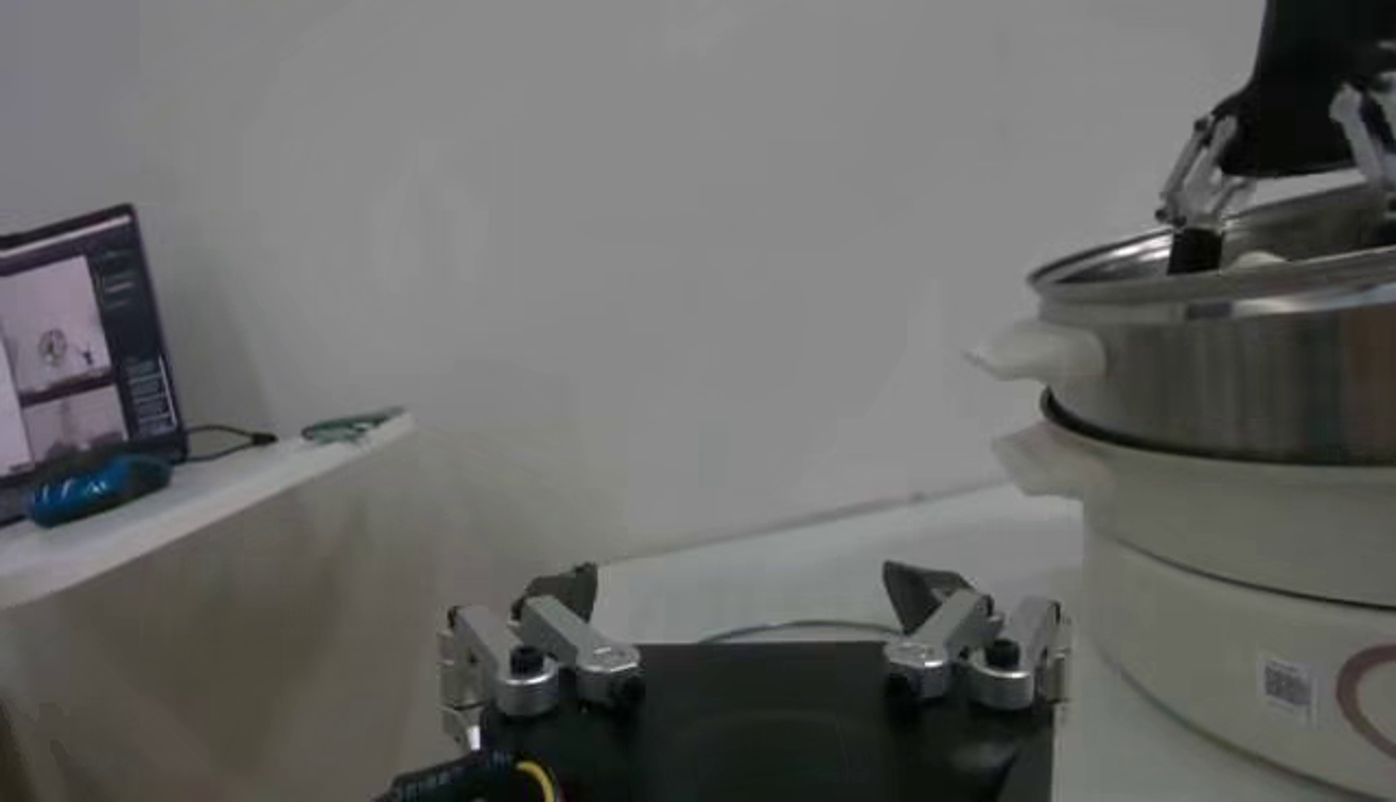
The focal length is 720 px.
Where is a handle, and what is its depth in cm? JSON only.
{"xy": [1043, 351], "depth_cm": 32.7}
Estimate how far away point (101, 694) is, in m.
0.892
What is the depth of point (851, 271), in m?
0.674
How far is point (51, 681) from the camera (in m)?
0.898
